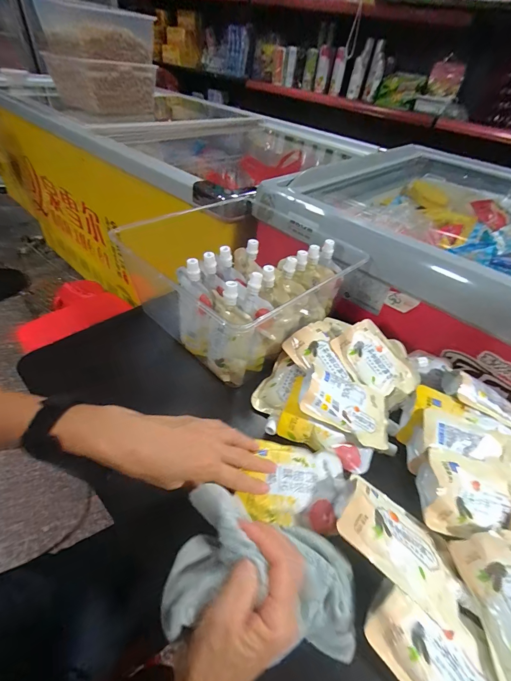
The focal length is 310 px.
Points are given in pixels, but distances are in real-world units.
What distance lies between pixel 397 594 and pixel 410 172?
3.804 ft

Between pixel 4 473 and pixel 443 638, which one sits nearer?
pixel 443 638

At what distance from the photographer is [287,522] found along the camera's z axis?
1.085ft

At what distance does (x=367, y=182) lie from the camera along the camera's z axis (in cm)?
88.2

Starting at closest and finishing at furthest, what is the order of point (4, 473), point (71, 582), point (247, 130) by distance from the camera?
point (71, 582) < point (4, 473) < point (247, 130)

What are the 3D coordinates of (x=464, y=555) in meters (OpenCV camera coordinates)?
(0.210, 0.217, 0.314)

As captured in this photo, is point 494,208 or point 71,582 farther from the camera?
point 494,208

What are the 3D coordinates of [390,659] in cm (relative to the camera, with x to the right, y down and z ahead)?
(11.0, 25.9, 25.3)

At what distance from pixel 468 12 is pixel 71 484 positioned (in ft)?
8.104

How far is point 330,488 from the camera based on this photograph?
1.162 feet

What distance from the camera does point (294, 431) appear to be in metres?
0.401

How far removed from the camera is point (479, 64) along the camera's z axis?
4.982 feet

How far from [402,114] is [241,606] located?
6.710 ft

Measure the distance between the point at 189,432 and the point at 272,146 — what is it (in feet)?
7.889

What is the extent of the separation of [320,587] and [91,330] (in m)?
0.464

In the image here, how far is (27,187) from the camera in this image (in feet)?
4.376

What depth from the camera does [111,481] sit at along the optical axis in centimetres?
31.9

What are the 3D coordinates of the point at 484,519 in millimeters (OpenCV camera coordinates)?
(245, 192, 335)

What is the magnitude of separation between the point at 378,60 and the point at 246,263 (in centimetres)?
198.1

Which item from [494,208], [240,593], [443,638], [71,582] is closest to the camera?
[240,593]

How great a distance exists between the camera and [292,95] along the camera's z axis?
196.3cm

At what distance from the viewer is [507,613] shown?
10.70 inches

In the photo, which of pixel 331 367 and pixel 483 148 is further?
pixel 483 148
